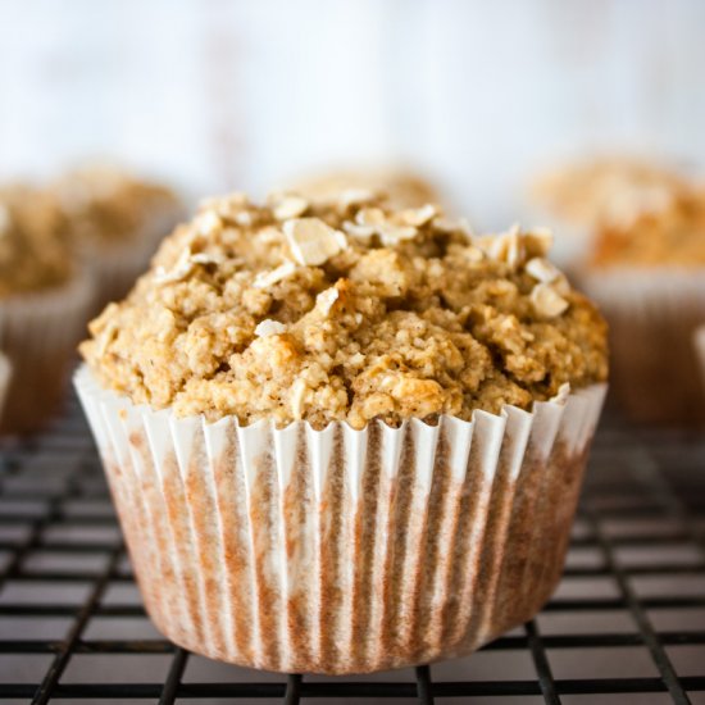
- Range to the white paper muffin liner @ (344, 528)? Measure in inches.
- 7.4 inches
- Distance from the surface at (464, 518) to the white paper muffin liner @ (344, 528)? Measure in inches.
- 0.6 inches
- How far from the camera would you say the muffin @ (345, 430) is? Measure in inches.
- 7.0 inches
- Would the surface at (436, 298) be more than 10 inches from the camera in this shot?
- no
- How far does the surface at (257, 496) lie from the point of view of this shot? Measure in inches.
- 7.3 inches
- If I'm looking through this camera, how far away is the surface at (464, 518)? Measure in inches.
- 7.5 inches
